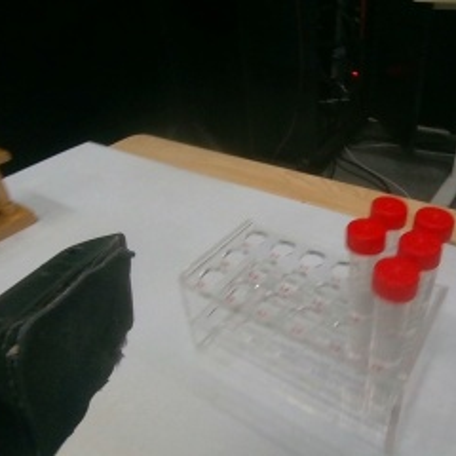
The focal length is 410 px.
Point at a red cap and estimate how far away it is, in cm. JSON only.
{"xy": [398, 276], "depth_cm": 18.2}
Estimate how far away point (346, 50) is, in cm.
200.4
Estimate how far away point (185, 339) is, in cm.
32.1
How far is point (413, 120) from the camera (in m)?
1.632
